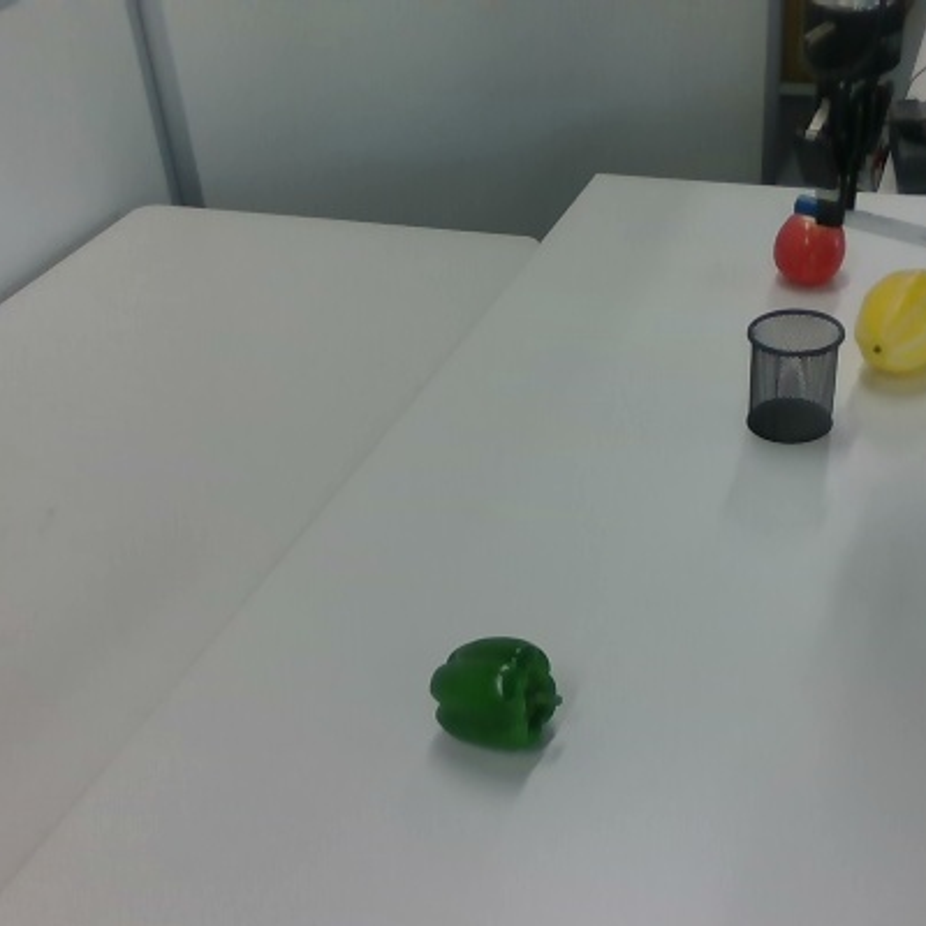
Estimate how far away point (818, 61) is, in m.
1.042
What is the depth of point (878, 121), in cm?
112.4
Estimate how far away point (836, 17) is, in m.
1.032
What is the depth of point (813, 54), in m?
1.043
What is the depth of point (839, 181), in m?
1.103
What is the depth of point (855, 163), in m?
1.122
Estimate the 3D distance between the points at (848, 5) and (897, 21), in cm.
4.0
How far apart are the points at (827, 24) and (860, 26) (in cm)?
2.4
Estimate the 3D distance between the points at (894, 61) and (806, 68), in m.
0.064
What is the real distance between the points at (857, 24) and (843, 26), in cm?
1.0
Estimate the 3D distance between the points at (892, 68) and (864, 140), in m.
0.071
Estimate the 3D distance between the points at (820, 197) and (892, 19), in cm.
14.9
